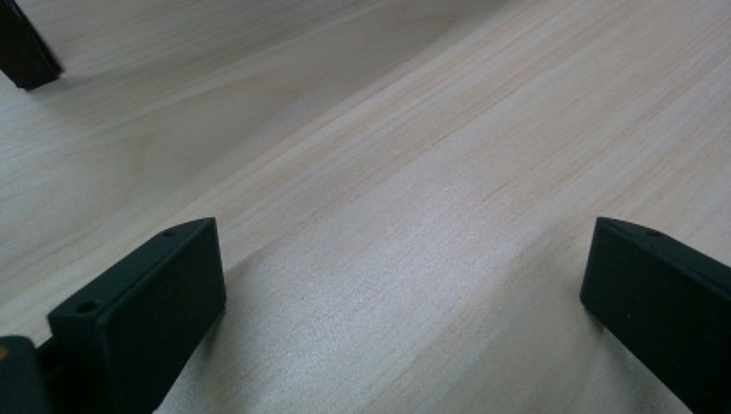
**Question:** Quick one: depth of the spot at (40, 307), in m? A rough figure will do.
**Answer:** Around 0.10m.

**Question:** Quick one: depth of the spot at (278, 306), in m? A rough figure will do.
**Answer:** Around 0.11m.

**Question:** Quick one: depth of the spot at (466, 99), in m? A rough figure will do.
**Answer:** Around 0.16m.

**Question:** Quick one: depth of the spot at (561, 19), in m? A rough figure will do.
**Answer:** Around 0.19m.

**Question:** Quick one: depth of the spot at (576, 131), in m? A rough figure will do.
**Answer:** Around 0.15m.

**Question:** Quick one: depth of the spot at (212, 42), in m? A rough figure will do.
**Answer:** Around 0.18m.

